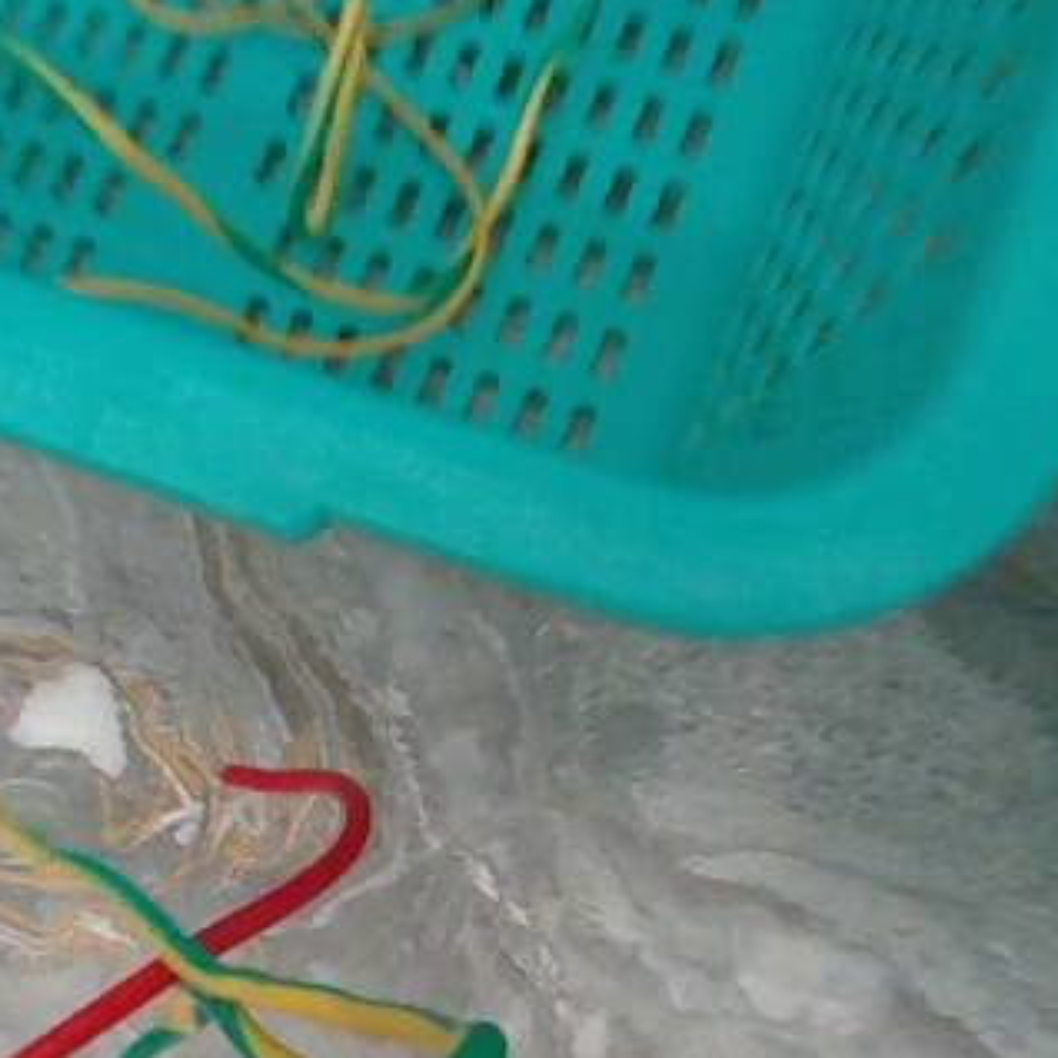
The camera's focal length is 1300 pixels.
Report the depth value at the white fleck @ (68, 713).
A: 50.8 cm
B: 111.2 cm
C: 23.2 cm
C

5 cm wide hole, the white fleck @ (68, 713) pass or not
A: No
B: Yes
B

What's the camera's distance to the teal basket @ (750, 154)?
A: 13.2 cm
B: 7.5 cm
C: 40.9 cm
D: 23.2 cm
D

